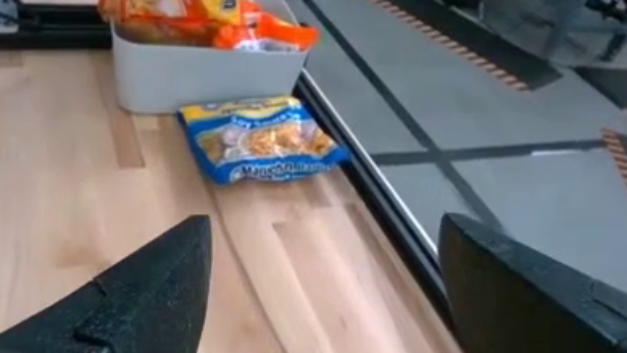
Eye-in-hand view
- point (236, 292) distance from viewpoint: 0.4 metres
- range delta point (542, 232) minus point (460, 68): -0.8 metres
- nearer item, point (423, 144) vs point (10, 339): Point (10, 339)
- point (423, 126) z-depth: 2.2 metres
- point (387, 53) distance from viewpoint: 2.6 metres
